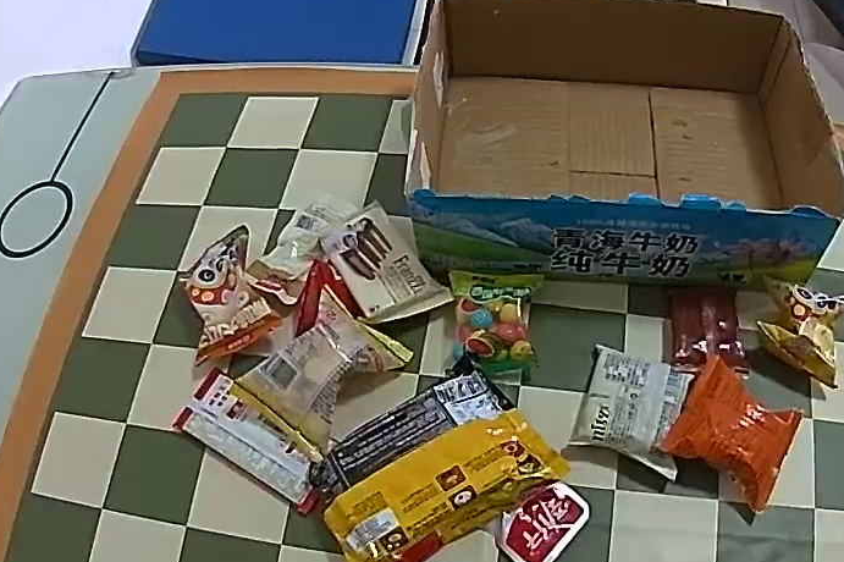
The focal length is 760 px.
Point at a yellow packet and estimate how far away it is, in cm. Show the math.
Position in the image: (435, 494)
Opposite edges: (343, 553), (535, 431)
Size in the image = √((535 − 343)² + (553 − 431)²) = 227 px
Actual size ≈ 15.1 cm
Depth = focal length × actual size ÷ size in the image = 760 × 15.1 ÷ 227 = 50.6 cm
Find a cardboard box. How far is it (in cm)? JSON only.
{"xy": [584, 136], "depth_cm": 64.6}
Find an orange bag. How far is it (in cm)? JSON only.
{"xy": [727, 428], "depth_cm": 49.4}
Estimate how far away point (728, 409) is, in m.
0.502
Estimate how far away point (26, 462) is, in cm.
53.8
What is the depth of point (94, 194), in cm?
65.6
